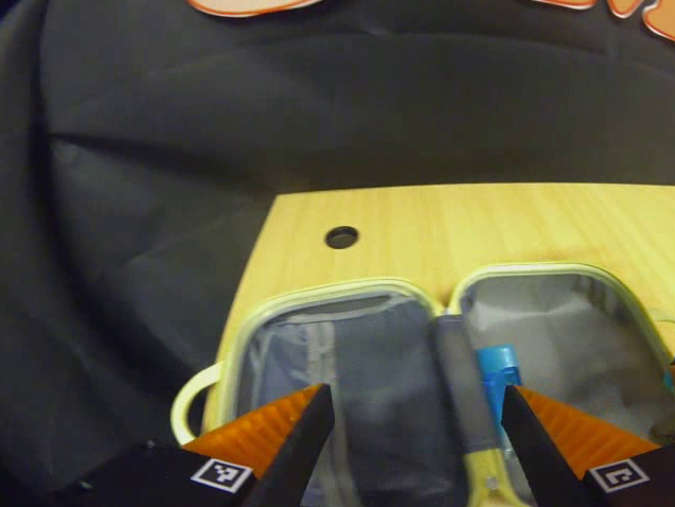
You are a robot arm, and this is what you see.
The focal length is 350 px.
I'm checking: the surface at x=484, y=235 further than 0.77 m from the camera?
no
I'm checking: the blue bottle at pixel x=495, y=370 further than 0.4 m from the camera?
no
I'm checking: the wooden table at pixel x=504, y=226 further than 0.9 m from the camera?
no
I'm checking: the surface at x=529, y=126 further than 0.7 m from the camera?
no
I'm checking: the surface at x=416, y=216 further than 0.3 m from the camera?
yes
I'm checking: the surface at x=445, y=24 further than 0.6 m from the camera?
no
